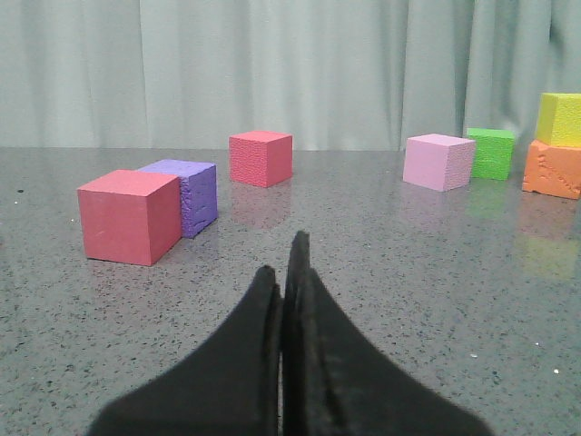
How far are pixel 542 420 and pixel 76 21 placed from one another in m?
0.790

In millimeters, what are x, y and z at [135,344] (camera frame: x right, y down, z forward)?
(-94, 88, 270)

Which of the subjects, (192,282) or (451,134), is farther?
(451,134)

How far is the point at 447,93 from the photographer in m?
0.766

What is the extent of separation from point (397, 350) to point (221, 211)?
27.3 cm

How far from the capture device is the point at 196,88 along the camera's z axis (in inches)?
29.81

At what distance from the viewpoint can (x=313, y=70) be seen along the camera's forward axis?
75.8 centimetres

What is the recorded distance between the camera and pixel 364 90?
76.7 centimetres

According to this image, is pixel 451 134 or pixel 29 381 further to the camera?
pixel 451 134

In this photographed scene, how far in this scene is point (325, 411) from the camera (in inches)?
2.37

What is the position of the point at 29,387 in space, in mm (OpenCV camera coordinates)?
(-137, 99, 235)

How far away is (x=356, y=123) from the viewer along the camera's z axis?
0.786 metres

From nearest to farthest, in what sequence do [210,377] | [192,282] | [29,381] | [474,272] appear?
1. [210,377]
2. [29,381]
3. [192,282]
4. [474,272]

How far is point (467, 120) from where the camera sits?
77.9cm

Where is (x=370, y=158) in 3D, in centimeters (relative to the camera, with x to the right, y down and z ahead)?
(13.2, -6.5, 73.9)

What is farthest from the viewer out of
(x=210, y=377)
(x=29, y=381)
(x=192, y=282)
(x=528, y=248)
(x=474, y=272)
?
(x=528, y=248)

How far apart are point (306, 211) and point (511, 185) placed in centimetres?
29.6

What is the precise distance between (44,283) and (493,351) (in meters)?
0.314

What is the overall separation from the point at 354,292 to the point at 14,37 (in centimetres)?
71.6

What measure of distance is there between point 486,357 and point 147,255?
255 millimetres

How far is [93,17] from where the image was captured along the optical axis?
2.355 feet

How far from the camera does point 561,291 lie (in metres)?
0.337
